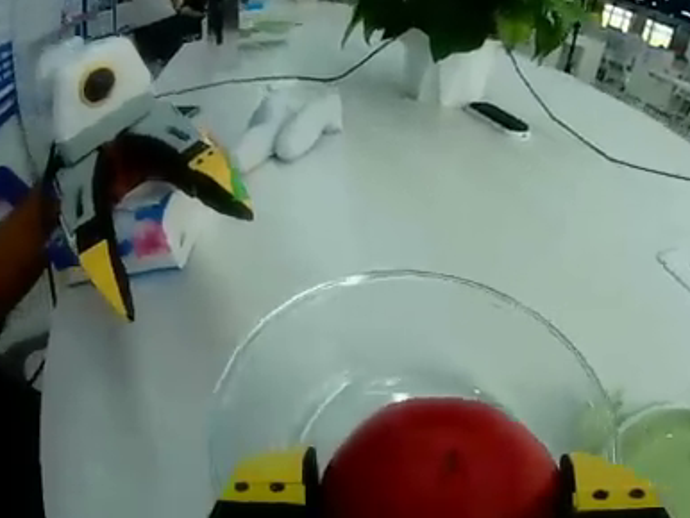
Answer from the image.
* **estimated 3D distance, the surface at <168, 509> to the surface at <517, 109>:** 71.6 centimeters
* **the surface at <454, 142> to the surface at <279, 467> dist:** 45.6 centimeters
* **range to the surface at <279, 467>:** 9.3 centimeters
* **the surface at <583, 154> depth value:** 46.5 centimeters
* **the surface at <168, 509>/the surface at <517, 109> closer to camera:** The surface at <168, 509>
* **measured depth of the surface at <454, 142>:** 46.5 centimeters
* **the surface at <367, 404> or the surface at <556, 347> in front:** The surface at <556, 347>
